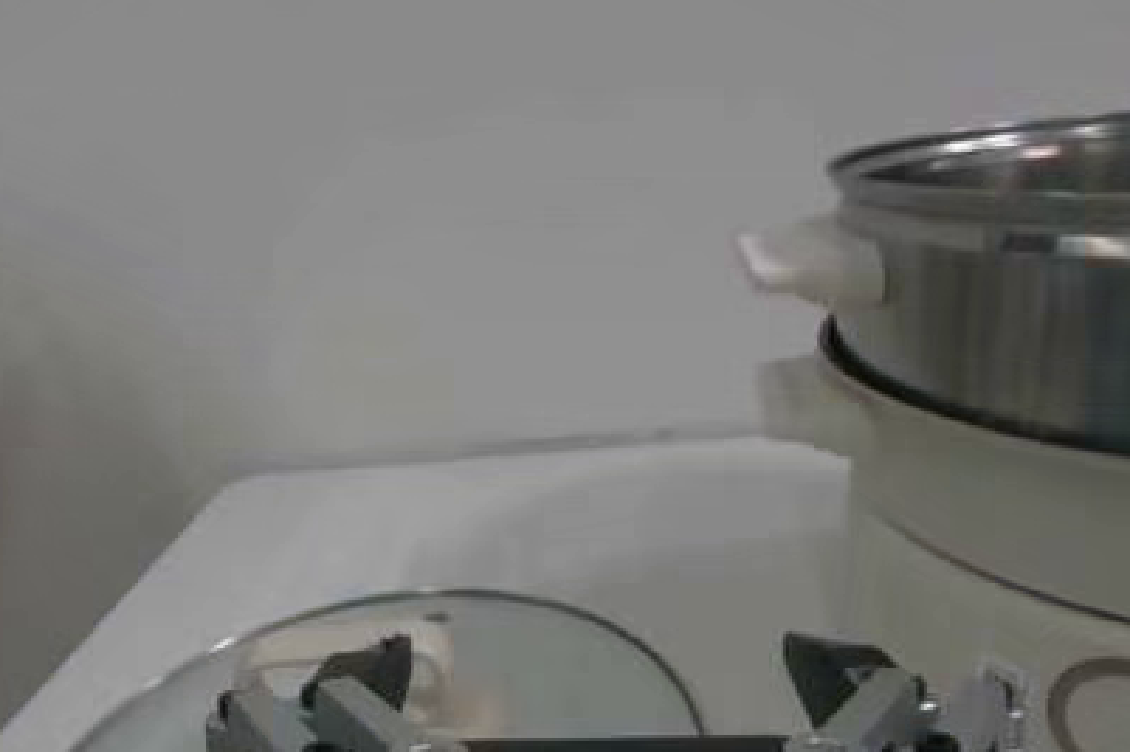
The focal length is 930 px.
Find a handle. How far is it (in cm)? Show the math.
Position in the image: (810, 260)
Opposite edges: (754, 283), (877, 253)
Size in the image = sqrt((877 - 754)^2 + (283 - 253)^2) = 127 px
Real size ≈ 4.2 cm
Depth = focal length * real size / size in the image = 930 * 4.2 / 127 = 30.8 cm
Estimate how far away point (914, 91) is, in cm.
61.0
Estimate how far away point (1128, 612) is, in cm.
27.3
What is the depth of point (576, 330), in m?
0.681
